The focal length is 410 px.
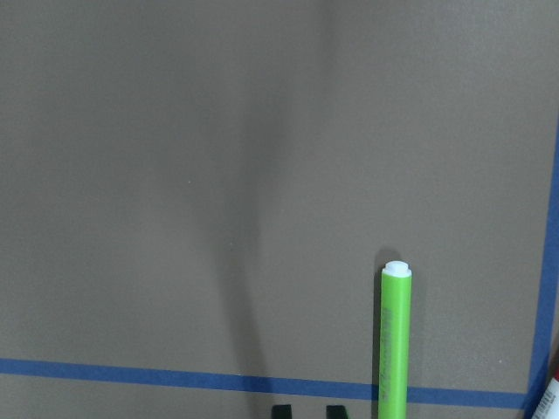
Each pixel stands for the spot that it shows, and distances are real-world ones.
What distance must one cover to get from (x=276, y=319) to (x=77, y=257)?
0.121 m

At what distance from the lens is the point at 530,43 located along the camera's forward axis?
0.687 feet

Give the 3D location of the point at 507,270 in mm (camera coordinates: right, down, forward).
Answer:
(127, 33, 226)

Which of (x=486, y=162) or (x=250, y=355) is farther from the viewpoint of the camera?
(x=250, y=355)

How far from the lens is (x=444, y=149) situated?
0.218 metres

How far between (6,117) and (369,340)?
242mm

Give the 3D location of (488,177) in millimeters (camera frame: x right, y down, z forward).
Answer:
(113, -18, 219)

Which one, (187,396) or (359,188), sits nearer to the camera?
(359,188)

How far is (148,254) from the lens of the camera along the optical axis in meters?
0.234

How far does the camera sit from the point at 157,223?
23.1cm

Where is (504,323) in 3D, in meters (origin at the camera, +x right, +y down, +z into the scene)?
(0.128, 0.064, 0.230)

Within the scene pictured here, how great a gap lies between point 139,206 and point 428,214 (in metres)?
0.162

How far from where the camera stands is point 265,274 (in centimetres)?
23.2

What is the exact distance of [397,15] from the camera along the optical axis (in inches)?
8.29

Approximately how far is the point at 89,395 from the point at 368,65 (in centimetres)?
25.3

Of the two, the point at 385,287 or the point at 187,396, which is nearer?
the point at 385,287

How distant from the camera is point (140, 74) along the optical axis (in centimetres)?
22.0

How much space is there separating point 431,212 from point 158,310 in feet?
0.544

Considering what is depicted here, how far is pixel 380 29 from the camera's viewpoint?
21.2 centimetres

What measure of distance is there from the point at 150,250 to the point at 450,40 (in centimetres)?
19.9

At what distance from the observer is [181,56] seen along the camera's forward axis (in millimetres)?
218
